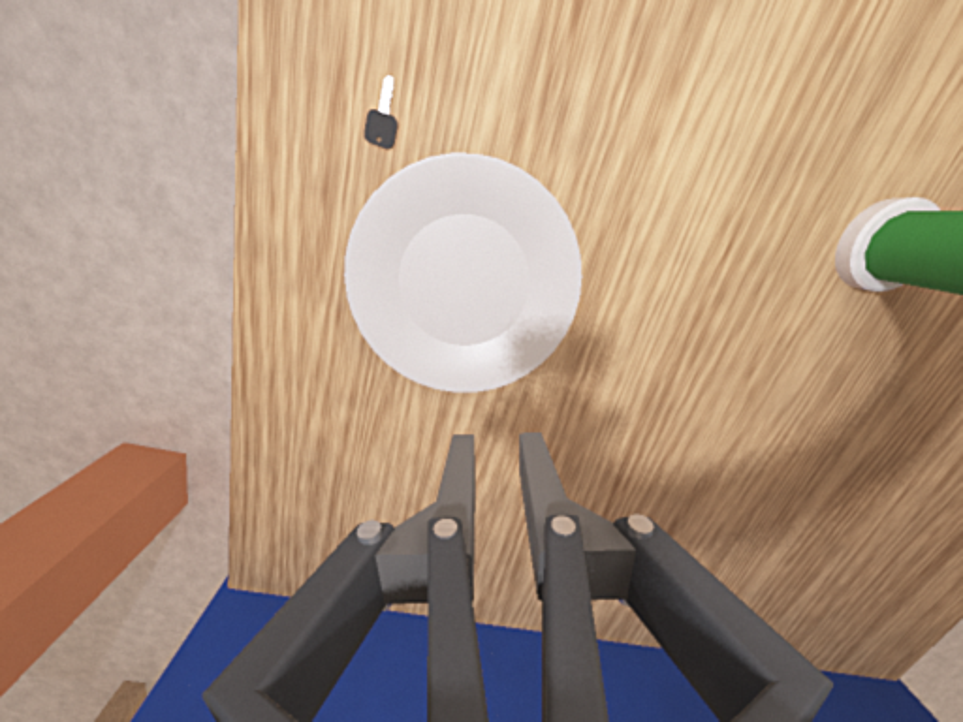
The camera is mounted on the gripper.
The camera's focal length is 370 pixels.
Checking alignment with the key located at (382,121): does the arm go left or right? I'd say left.
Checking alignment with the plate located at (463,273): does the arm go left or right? I'd say left.
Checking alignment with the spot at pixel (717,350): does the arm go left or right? I'd say right.
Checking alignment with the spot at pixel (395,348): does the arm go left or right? I'd say left.
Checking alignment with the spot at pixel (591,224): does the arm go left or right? I'd say right.
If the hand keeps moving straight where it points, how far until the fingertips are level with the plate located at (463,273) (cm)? The plate located at (463,273): 29.5 centimeters.
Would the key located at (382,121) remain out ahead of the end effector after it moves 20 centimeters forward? yep
